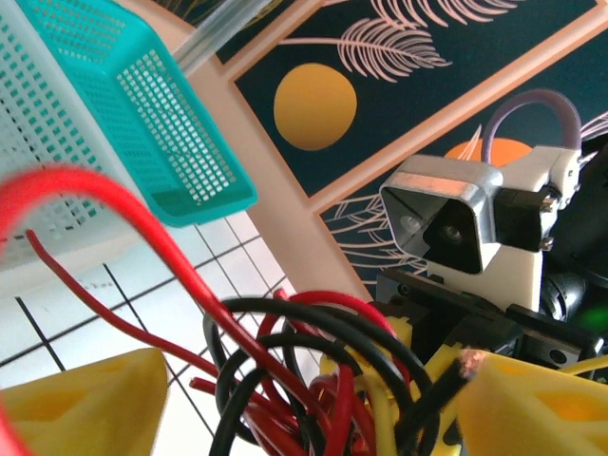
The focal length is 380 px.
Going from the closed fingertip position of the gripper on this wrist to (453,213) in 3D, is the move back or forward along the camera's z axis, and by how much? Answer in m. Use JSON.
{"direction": "forward", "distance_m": 0.048}

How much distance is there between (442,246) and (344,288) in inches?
27.24

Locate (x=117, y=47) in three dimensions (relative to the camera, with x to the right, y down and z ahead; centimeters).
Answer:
(-29.2, -29.0, 58.9)

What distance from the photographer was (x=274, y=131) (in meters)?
0.83

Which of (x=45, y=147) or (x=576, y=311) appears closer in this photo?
(x=576, y=311)

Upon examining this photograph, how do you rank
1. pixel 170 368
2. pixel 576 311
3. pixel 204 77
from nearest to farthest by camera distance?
pixel 576 311, pixel 170 368, pixel 204 77

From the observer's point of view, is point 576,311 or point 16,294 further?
point 16,294

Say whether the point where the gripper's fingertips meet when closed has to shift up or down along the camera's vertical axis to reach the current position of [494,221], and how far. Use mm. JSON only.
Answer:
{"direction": "up", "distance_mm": 37}

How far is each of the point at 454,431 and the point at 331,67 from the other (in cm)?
75.9

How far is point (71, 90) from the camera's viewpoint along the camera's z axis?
35.5 cm

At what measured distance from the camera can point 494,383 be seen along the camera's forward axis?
0.07 m

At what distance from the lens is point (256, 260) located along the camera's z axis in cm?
71.7

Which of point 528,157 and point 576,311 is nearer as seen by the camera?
point 528,157

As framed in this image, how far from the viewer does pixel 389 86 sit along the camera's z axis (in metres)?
0.75

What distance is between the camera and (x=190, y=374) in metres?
0.44

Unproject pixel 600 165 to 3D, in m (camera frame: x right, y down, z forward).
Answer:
(0.148, -0.032, 0.185)

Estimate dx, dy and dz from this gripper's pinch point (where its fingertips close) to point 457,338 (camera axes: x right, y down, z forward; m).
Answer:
(0.062, 0.010, 0.058)

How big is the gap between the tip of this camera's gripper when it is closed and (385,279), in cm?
10.9

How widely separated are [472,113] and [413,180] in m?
0.66

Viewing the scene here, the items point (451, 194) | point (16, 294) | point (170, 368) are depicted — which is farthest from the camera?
point (170, 368)

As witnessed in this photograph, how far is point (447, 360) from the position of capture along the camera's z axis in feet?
0.47

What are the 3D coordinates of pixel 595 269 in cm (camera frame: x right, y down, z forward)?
(14.8, 2.0, 18.8)

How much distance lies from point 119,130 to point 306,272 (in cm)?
47.7

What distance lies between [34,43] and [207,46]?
20.24 inches

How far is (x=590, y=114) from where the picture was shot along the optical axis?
65.6cm

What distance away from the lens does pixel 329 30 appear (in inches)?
29.88

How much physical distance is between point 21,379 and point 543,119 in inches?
32.66
